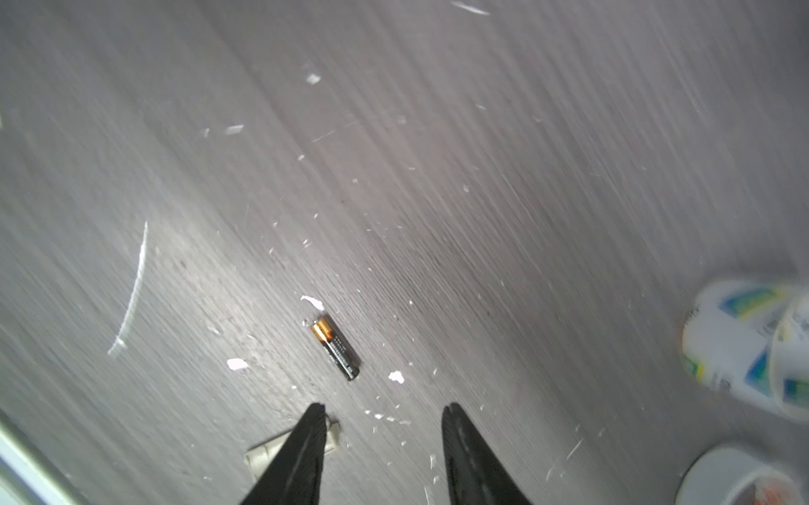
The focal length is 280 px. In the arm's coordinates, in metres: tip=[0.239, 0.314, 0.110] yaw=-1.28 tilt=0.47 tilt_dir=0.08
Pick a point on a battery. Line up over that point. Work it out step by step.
Battery: at (324, 328)
Going straight down, the gripper lands at: (367, 333)
Gap right in the image ~ -0.029 m
Gap up in the image ~ 0.005 m
Image right, in the arm's axes = (cos(yaw), sin(yaw)) = (cos(-1.28), sin(-1.28)) = (0.287, -0.958)
Image up, in the arm's axes = (-sin(yaw), cos(yaw)) = (0.958, 0.287)
Move = gap right * image right + gap up * image up = -0.029 * (0.287, -0.958) + 0.005 * (0.958, 0.287) = (-0.004, 0.029) m
New position = tip + move = (0.239, 0.314) + (-0.004, 0.029) = (0.235, 0.343) m
Distance to move = sqrt((-0.004)**2 + 0.029**2) = 0.029 m
Lined up before the move (within 0.02 m)? 0.029 >= 0.02, so no
